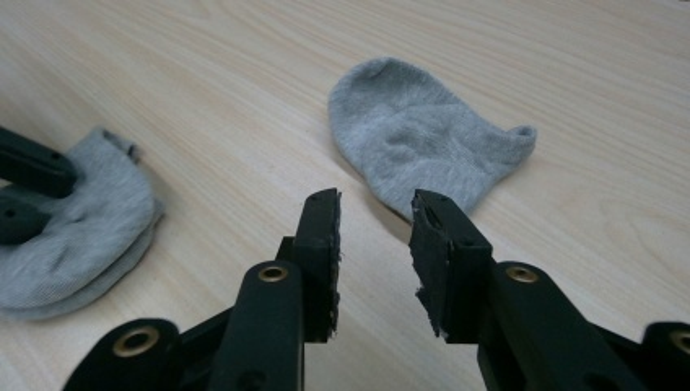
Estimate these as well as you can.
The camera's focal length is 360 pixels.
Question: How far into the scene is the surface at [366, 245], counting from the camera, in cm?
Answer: 16.0

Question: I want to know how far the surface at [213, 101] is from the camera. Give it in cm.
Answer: 21.0

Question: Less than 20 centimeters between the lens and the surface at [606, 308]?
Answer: yes

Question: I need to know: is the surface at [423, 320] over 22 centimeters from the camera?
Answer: no

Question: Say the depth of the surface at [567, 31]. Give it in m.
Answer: 0.255

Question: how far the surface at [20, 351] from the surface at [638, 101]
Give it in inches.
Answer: 13.2

